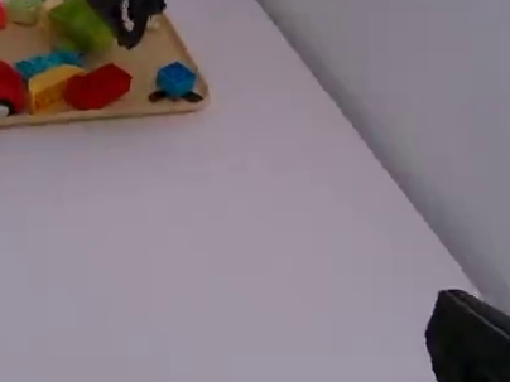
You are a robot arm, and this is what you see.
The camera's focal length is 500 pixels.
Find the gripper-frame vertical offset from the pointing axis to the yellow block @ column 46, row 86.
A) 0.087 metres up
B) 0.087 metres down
B
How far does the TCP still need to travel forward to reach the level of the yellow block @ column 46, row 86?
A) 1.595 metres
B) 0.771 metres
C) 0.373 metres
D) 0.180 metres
C
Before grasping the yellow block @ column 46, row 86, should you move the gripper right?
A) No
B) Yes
A
